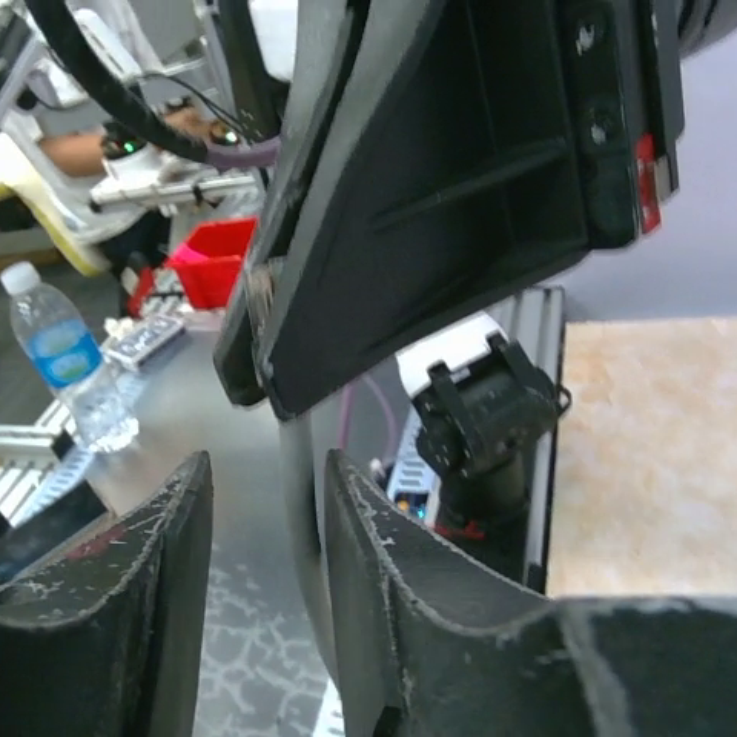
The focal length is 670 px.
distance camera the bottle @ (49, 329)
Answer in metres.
0.645 m.
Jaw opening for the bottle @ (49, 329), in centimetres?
6.1 cm.
